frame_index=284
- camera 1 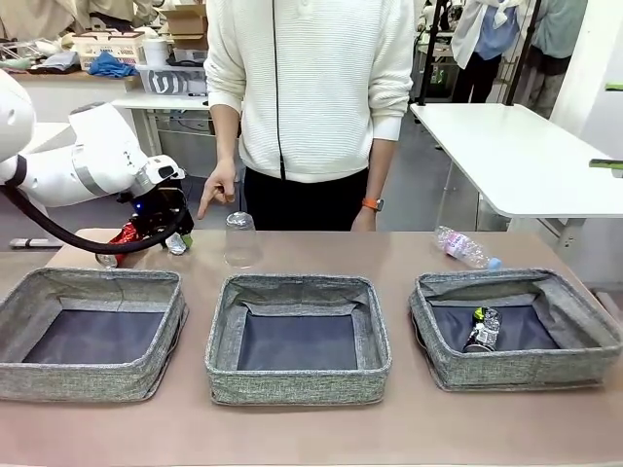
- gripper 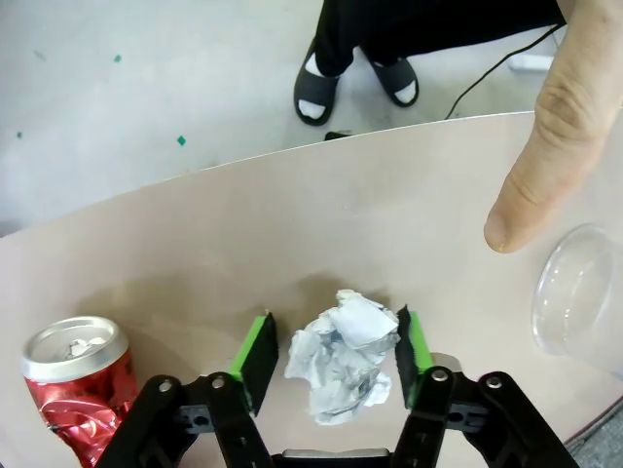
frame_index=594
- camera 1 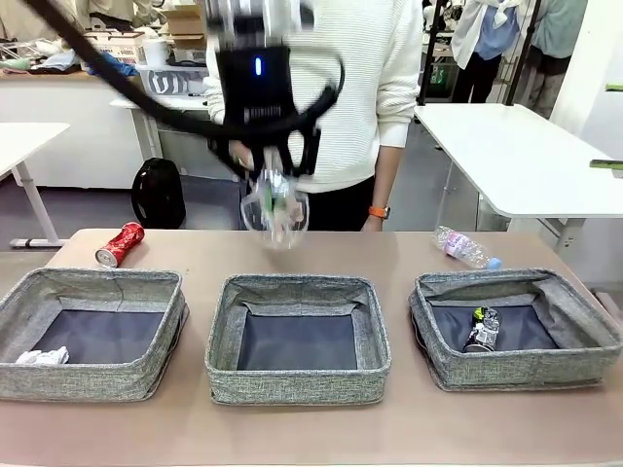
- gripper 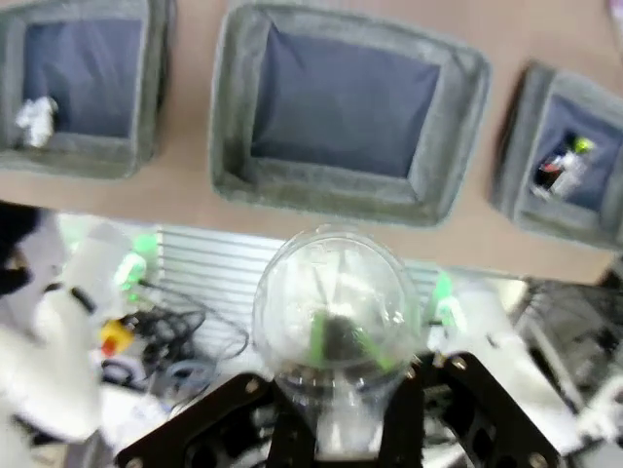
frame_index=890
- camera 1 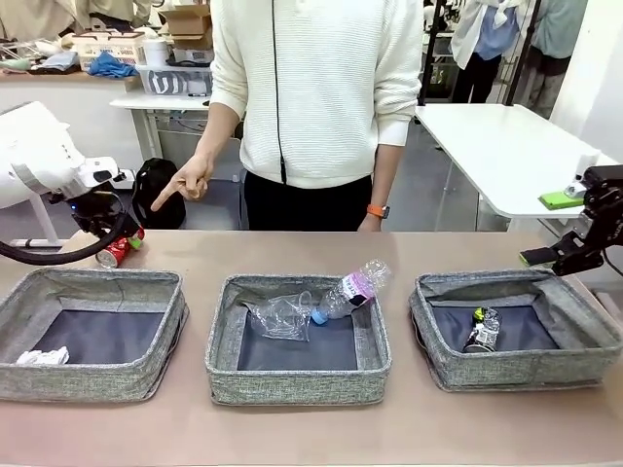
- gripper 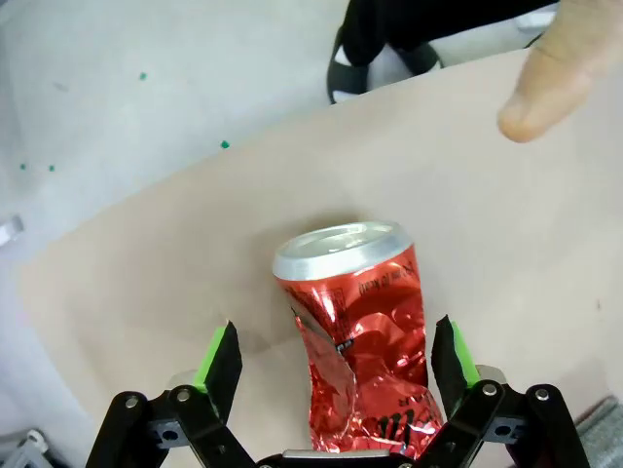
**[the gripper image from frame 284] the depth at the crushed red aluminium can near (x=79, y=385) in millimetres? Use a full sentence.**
The crushed red aluminium can near (x=79, y=385) is at a depth of 97mm.

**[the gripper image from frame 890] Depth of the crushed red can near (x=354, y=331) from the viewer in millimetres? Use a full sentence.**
Along the camera's viewing axis, the crushed red can near (x=354, y=331) is 112mm out.

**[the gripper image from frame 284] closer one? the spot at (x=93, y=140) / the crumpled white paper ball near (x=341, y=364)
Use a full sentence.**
Between the spot at (x=93, y=140) and the crumpled white paper ball near (x=341, y=364), the one more in the foreground is the crumpled white paper ball near (x=341, y=364).

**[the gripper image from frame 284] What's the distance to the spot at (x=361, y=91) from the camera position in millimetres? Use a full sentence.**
Seen from the camera, the spot at (x=361, y=91) lies at a depth of 1004mm.

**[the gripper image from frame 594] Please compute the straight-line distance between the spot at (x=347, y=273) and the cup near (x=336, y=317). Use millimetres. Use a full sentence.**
The distance separating the spot at (x=347, y=273) and the cup near (x=336, y=317) is roughly 14mm.

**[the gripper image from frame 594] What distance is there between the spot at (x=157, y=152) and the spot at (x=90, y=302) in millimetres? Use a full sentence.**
Measured point to point, the spot at (x=157, y=152) and the spot at (x=90, y=302) are 294mm apart.

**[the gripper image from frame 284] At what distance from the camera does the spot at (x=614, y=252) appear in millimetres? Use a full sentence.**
From where the picture was taken, the spot at (x=614, y=252) is about 189mm away.

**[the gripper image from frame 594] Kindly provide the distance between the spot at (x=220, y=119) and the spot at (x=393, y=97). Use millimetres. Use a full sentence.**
Going straight from the spot at (x=220, y=119) to the spot at (x=393, y=97) covers 206mm.

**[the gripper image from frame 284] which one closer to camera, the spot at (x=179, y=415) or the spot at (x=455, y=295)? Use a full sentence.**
In the depth comparison of the spot at (x=179, y=415) and the spot at (x=455, y=295), the closer one is the spot at (x=179, y=415).

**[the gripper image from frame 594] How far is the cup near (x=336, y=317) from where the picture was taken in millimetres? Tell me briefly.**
From the lens, the cup near (x=336, y=317) is about 98mm away.

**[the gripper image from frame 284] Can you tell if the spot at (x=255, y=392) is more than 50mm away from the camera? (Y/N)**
Y

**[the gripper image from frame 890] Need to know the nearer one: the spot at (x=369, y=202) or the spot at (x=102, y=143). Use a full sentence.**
Of the two, the spot at (x=369, y=202) and the spot at (x=102, y=143), the one nearest the camera is the spot at (x=369, y=202).

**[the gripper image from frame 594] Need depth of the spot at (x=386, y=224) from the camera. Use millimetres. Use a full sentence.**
Along the camera's viewing axis, the spot at (x=386, y=224) is 401mm out.

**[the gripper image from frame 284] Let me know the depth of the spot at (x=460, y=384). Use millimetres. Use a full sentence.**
Relative to the camera, the spot at (x=460, y=384) sits at a depth of 100mm.

